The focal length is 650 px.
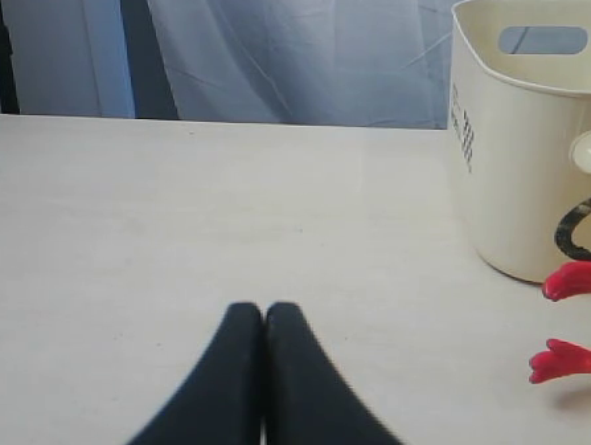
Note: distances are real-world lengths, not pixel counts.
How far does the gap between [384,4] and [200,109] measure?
1.149 ft

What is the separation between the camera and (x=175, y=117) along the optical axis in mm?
1036

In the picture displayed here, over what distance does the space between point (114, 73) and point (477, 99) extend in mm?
791

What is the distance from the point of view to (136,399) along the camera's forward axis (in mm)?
371

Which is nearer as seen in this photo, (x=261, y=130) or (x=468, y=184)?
(x=468, y=184)

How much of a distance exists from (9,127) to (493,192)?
514 mm

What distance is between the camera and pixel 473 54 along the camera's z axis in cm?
44.5

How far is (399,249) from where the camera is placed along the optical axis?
1.628 ft

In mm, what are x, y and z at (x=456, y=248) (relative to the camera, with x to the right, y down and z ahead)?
(120, 19, 498)

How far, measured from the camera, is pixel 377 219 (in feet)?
1.746

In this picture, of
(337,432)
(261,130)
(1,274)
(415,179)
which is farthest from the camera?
(261,130)

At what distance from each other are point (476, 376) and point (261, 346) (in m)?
0.317

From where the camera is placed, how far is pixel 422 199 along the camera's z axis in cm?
55.9

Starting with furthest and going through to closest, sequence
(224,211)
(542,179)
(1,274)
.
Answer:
1. (224,211)
2. (1,274)
3. (542,179)

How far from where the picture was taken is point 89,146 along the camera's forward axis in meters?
0.650

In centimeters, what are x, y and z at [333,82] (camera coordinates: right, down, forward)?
(5.2, -18.7, 86.6)

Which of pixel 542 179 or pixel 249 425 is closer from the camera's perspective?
pixel 249 425

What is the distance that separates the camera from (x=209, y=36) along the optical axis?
91.9cm

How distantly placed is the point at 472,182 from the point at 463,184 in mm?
36

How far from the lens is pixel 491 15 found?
580mm

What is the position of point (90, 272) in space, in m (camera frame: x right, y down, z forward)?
(-0.149, 0.036, 0.470)

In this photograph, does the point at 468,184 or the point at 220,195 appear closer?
the point at 468,184

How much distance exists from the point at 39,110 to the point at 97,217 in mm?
731
